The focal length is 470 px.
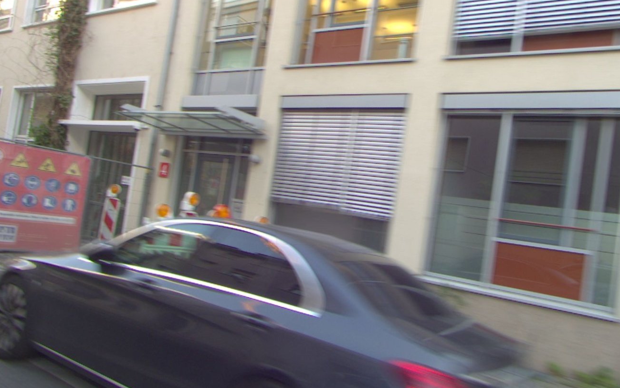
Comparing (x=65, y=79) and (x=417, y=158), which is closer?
(x=417, y=158)

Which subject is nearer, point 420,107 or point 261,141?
point 420,107

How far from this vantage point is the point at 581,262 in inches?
224

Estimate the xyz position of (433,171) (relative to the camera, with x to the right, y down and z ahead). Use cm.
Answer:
(186, -33, 694)

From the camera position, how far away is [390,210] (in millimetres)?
7223

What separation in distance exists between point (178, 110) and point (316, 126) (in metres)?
3.70

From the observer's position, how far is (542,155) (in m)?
9.11

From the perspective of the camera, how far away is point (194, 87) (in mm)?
10569

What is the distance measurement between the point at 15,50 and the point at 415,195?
47.1ft

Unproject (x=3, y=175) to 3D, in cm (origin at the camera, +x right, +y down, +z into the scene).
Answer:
(-521, -30, 859)

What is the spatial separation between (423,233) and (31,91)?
1292 centimetres

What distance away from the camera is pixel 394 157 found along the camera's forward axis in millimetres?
7312

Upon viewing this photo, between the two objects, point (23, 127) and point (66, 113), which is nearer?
point (66, 113)

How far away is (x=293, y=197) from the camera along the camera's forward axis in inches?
331

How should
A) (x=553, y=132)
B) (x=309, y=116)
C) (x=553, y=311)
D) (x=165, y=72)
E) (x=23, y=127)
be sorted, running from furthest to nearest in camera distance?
(x=23, y=127), (x=165, y=72), (x=309, y=116), (x=553, y=132), (x=553, y=311)

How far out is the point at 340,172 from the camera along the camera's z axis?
7.87m

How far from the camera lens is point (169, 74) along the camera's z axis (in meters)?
10.9

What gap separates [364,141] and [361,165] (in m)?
0.38

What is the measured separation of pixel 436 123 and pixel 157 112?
654cm

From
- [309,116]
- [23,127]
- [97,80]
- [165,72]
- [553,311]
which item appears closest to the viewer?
[553,311]

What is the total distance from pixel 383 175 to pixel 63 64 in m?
9.96

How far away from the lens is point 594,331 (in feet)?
17.5

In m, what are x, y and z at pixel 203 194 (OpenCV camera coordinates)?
(-2.19, 0.02, 10.06)
